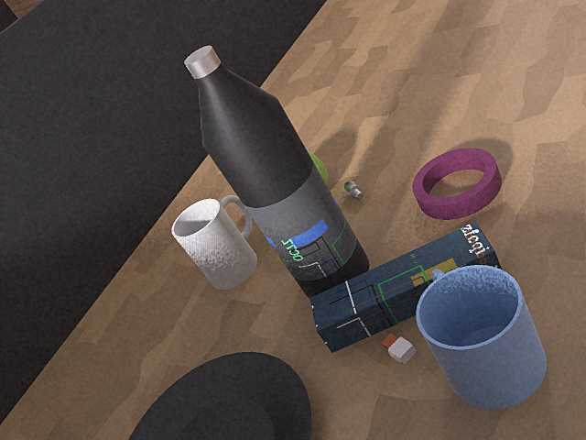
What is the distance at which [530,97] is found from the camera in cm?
81.9

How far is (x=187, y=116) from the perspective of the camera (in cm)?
126.5

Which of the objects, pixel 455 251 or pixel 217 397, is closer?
pixel 455 251

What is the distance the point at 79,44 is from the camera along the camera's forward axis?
1071 millimetres

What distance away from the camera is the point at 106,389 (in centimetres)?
78.7

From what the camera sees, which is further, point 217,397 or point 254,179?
point 217,397

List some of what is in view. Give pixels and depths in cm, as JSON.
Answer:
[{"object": "box", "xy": [394, 288], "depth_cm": 62.5}, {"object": "plug", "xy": [352, 190], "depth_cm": 82.9}]

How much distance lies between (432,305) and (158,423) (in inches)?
13.27

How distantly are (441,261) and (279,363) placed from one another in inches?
7.85

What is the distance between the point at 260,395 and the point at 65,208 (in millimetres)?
568

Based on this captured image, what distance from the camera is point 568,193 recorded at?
664 mm

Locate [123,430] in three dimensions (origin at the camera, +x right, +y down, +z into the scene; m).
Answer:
(-0.198, 0.245, 0.718)

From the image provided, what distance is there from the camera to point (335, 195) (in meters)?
0.863

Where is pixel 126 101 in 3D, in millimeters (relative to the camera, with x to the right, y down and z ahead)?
(-310, -221, 1148)

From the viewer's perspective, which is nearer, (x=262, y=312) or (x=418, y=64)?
(x=262, y=312)

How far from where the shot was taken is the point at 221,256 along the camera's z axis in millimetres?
788

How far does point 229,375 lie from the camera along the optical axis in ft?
2.242

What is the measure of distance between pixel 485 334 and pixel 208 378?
0.308 meters
